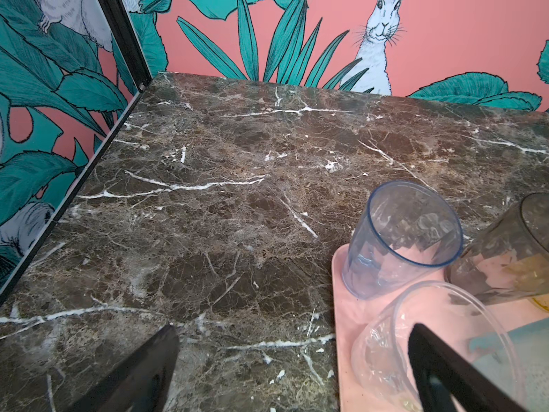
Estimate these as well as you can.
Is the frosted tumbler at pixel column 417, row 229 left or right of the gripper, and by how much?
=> right: 0.134 m
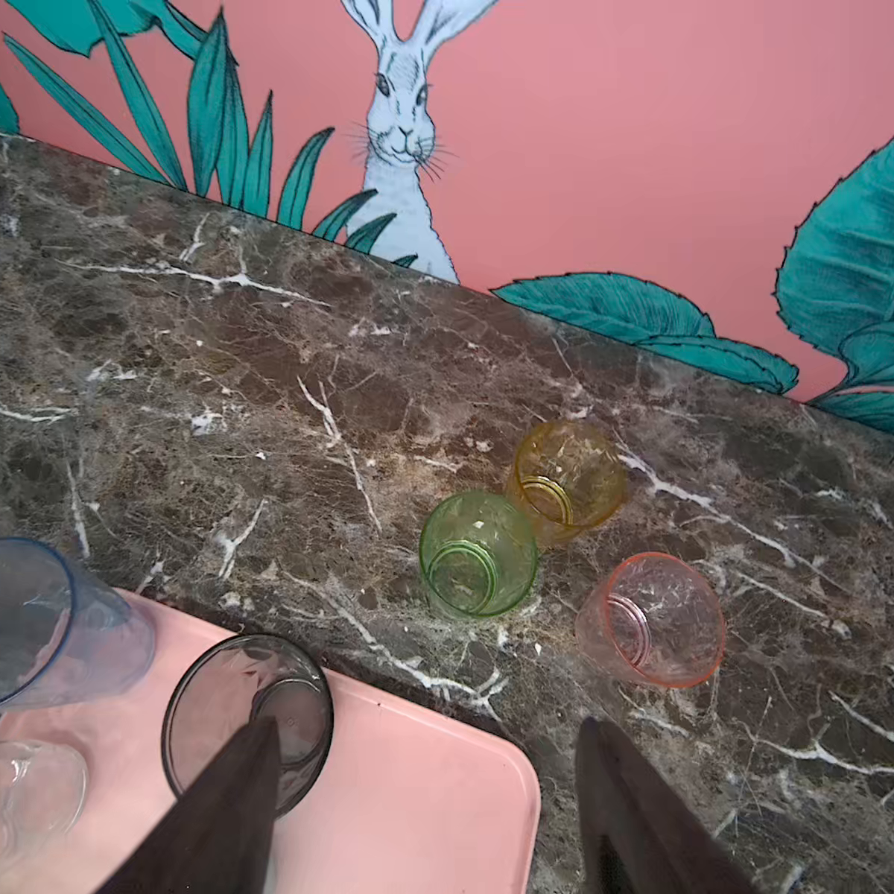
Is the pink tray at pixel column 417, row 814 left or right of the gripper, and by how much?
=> left: 0.002 m
